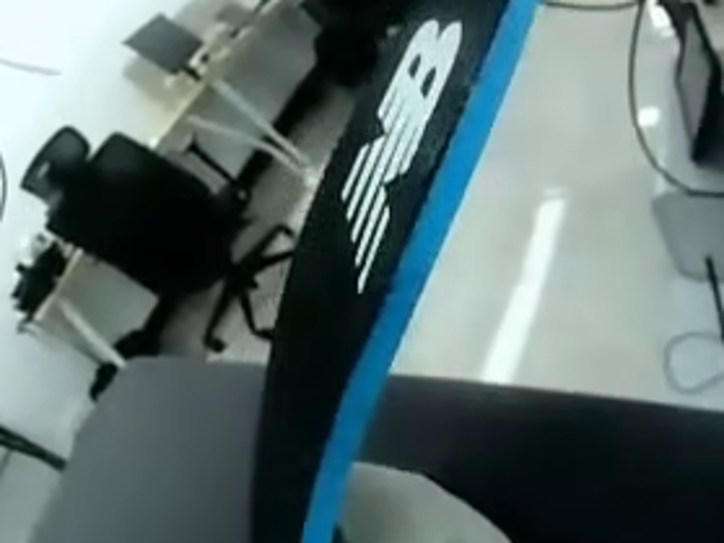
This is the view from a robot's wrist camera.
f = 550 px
Euclidean distance the surface at (245, 429) to the surface at (35, 29) ... 3.20 m
closer to viewer the surface at (515, 242) vs the surface at (76, 120) ... The surface at (515, 242)
the surface at (35, 29) range from camera ... 2.55 m
camera depth of the surface at (297, 164) ... 2.85 m
range the surface at (9, 305) to the surface at (297, 164) ... 1.67 m
closest to lens, the surface at (245, 429) or the surface at (9, 305) ... The surface at (245, 429)
camera range to the surface at (9, 526) ... 2.26 m
